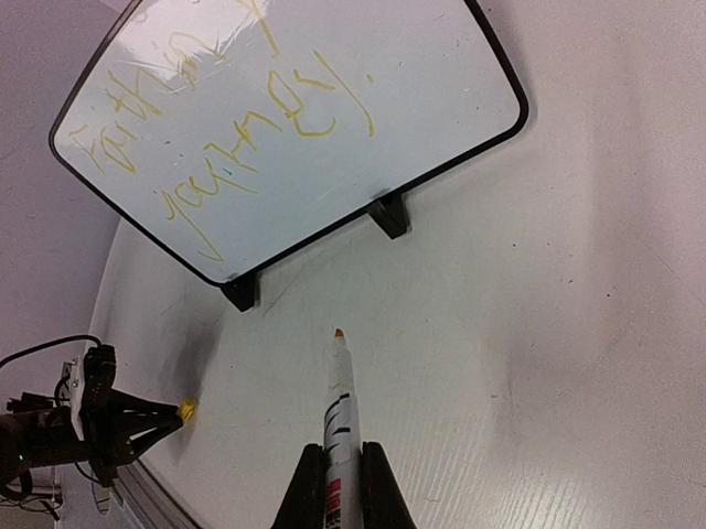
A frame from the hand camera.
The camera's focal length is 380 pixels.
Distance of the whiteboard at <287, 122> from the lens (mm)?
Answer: 225
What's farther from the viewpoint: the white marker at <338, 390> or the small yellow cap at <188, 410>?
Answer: small yellow cap
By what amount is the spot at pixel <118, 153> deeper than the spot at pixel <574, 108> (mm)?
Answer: 32
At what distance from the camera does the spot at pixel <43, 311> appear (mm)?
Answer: 582
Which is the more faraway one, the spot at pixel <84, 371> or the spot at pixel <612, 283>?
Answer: spot at pixel <84, 371>
